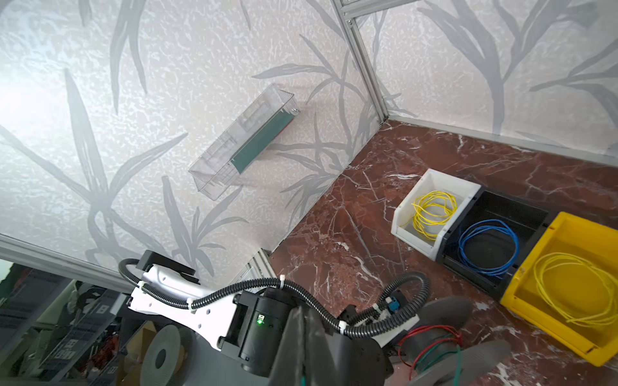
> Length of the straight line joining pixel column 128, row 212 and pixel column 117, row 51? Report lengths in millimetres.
about 377 millimetres
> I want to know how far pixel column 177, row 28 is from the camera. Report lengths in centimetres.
about 51.4 centimetres
